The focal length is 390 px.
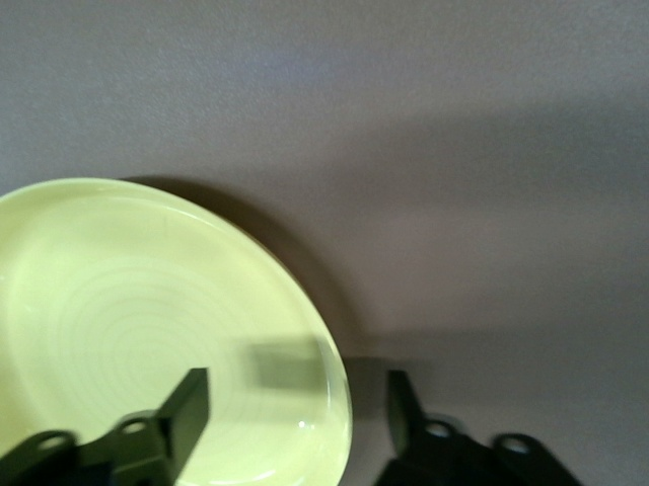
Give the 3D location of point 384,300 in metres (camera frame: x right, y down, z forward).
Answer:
(0.022, 0.021, 0.151)

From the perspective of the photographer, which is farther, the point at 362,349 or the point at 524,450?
the point at 362,349

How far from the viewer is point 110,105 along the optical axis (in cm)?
14.4

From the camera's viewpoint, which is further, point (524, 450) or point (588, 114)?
point (588, 114)

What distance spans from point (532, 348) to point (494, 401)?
28 mm

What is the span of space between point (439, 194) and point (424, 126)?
24 mm

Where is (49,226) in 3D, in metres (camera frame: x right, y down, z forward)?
(-0.114, -0.008, 0.160)

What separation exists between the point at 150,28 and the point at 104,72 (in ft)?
0.08

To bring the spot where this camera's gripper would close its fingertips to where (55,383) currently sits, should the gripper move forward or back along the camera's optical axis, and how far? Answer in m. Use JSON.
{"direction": "forward", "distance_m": 0.026}

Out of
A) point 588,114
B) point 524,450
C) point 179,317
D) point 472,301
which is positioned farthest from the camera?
point 179,317

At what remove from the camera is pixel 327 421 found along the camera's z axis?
0.16 m

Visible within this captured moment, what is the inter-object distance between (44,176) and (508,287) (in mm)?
187

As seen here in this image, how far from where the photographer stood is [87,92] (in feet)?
0.47

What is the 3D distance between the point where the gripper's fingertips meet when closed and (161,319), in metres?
0.07

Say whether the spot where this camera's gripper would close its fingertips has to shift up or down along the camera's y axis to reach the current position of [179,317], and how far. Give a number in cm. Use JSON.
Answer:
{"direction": "up", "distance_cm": 2.9}

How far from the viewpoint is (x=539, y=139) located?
0.12m

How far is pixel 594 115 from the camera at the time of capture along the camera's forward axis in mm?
120

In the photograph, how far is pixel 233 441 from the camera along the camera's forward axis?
0.18 metres

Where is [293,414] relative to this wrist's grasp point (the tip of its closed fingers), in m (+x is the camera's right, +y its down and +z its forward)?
(-0.004, 0.015, 0.007)

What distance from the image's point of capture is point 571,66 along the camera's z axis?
0.385ft

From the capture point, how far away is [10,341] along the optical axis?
0.602ft

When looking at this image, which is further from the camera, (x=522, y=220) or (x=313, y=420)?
(x=313, y=420)

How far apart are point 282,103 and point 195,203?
0.05m

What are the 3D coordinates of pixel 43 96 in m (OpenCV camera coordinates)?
(-0.108, -0.056, 0.147)

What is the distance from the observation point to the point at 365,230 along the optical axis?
143 mm

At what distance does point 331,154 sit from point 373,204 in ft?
0.07

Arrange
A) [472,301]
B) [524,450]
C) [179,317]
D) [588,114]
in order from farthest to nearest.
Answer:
[179,317] → [472,301] → [588,114] → [524,450]
